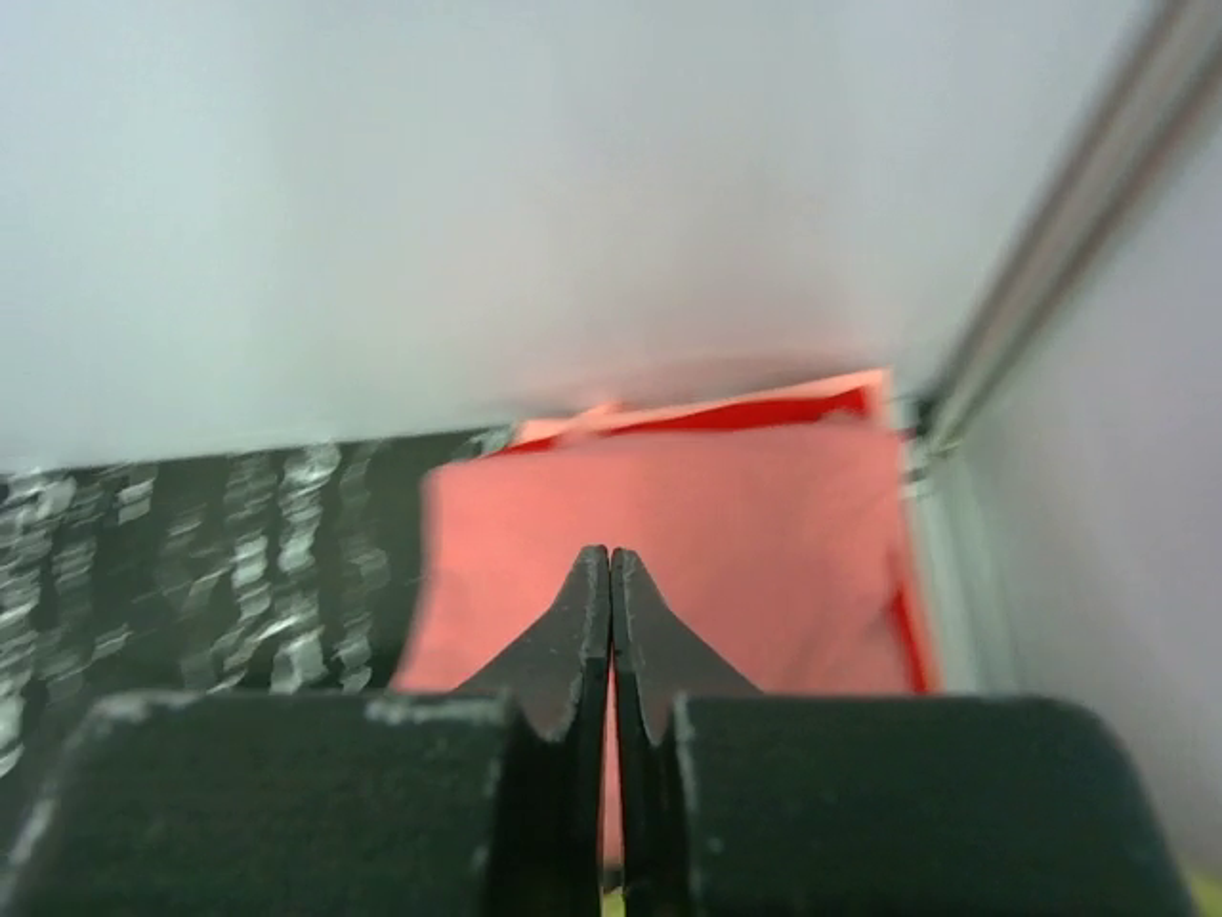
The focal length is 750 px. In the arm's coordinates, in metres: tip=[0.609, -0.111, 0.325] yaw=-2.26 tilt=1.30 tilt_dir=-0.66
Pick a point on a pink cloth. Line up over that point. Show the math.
Pink cloth: pixel (766, 533)
Where the gripper would land: (669, 724)
Error right in the picture ≈ 0.056 m
Error up in the picture ≈ 0.083 m
Picture right, in the arm's axes = (cos(yaw), sin(yaw)) = (cos(-2.26), sin(-2.26)) = (-0.636, -0.772)
Picture up, in the arm's axes = (-sin(yaw), cos(yaw)) = (0.772, -0.636)
Move = error right × picture right + error up × picture up = 0.056 × (-0.636, -0.772) + 0.083 × (0.772, -0.636) = (0.028, -0.096) m
New position = tip + move = (0.609, -0.111) + (0.028, -0.096) = (0.637, -0.207) m
Length of the move = √(0.028² + (-0.096)²) = 0.100 m
Lined up before the move (within 0.02 m)? 0.100 ≥ 0.02, so no
